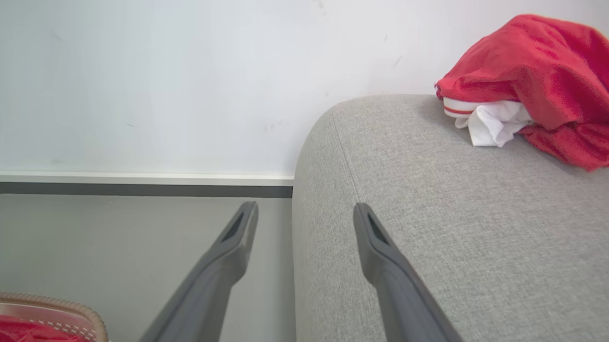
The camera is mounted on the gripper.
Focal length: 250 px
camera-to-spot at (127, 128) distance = 0.498 m
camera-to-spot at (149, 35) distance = 0.406 m
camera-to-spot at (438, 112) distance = 0.270 m
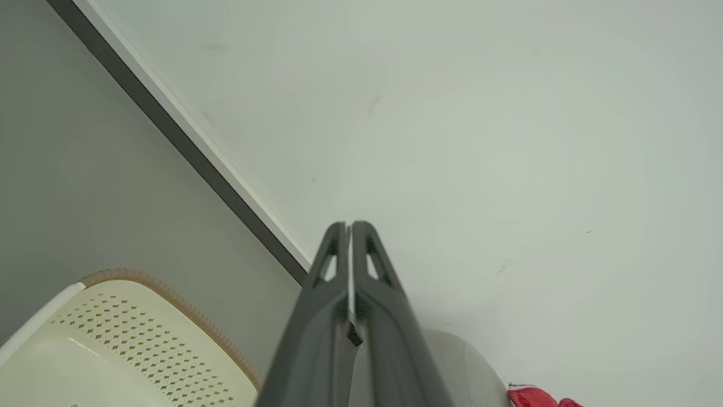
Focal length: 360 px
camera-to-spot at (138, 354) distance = 0.439 m
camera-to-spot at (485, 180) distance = 0.649 m
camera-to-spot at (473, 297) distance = 0.815 m
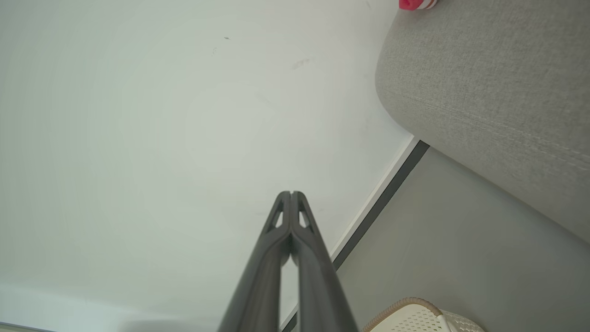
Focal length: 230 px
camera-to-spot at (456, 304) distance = 0.450 m
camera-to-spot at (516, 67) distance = 0.159 m
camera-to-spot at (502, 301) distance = 0.376 m
